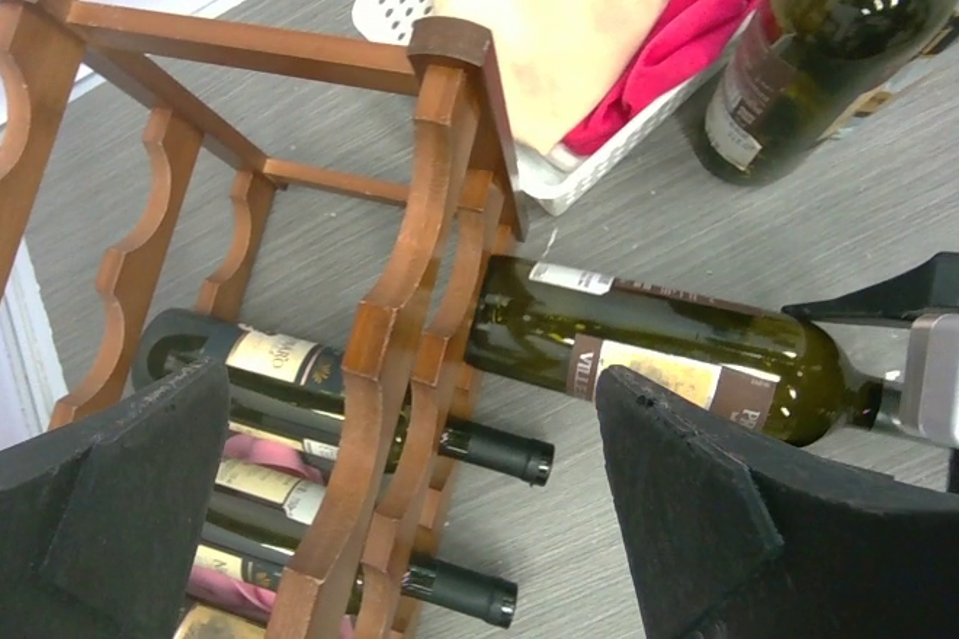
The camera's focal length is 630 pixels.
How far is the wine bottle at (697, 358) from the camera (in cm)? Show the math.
Real span ≈ 20.9 cm
Edge pixels: (475, 311), (880, 398)
Span in pixels = √((880 - 475)² + (398 - 311)²) = 414 px
Distance = focal length × real span / span in pixels = 630 × 20.9 / 414 = 31.8 cm
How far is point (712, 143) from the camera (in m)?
0.425
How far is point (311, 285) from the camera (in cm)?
51.4
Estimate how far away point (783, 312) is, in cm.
34.3
